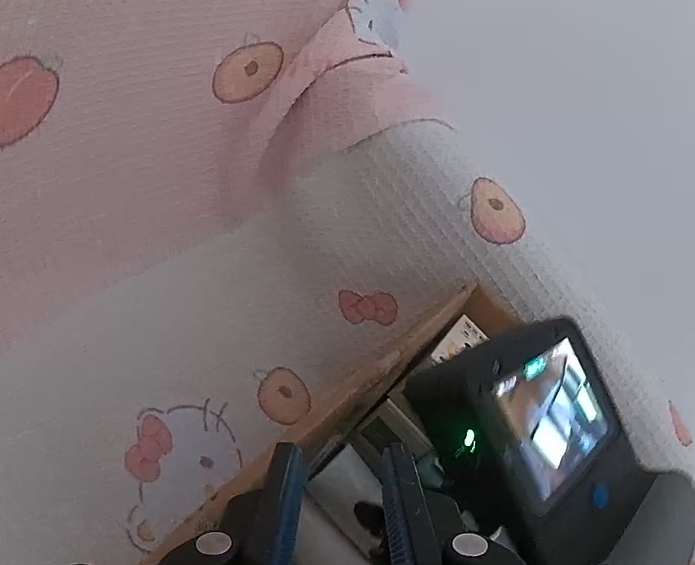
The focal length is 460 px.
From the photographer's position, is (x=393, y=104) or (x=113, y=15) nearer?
(x=113, y=15)

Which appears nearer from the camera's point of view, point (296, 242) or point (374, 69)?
point (374, 69)

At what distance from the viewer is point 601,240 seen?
0.41 metres

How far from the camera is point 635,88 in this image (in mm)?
379

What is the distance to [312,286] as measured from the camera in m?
0.44

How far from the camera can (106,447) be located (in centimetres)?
27.7

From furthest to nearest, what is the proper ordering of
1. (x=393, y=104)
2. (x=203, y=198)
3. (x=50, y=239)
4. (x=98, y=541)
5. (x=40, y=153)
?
1. (x=203, y=198)
2. (x=393, y=104)
3. (x=50, y=239)
4. (x=40, y=153)
5. (x=98, y=541)

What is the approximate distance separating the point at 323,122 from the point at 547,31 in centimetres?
26.3

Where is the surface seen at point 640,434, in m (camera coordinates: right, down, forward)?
(0.249, 0.121, 0.316)

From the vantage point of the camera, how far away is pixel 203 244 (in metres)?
0.45

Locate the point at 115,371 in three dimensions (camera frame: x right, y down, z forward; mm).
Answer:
(-180, 65, 320)

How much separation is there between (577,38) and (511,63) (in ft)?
0.27

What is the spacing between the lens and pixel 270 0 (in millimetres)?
348

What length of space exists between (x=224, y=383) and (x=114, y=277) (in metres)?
0.14

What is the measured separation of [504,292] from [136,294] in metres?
0.31

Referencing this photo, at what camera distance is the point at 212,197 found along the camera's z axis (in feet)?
1.41

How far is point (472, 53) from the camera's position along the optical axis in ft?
1.41

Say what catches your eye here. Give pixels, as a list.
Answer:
- roll (328, 545)
